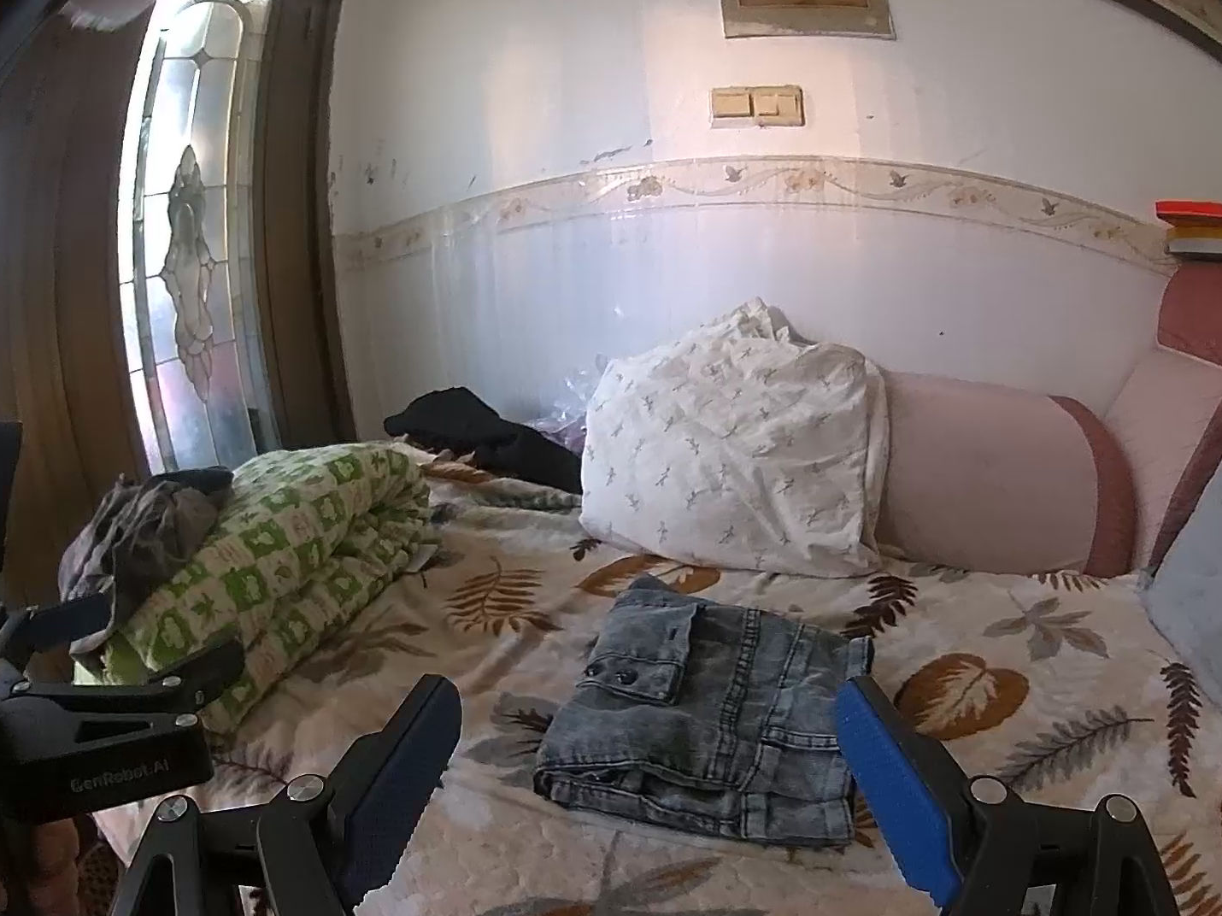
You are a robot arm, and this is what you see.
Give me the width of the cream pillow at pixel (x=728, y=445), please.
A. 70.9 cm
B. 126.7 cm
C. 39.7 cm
C
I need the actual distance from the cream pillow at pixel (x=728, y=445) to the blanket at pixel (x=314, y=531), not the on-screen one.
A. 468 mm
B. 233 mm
A
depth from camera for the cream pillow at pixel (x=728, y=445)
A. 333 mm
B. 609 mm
B
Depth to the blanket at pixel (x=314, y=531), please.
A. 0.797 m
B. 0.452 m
B
